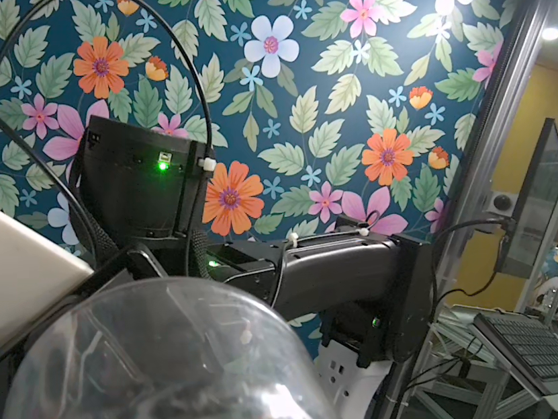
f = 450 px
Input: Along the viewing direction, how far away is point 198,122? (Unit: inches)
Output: 30 in
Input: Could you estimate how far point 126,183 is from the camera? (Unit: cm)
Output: 22 cm
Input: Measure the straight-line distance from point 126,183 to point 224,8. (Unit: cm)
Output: 61 cm
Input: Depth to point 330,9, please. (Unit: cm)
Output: 80 cm
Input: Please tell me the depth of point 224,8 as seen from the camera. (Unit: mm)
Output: 758 mm
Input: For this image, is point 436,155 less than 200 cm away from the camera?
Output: Yes
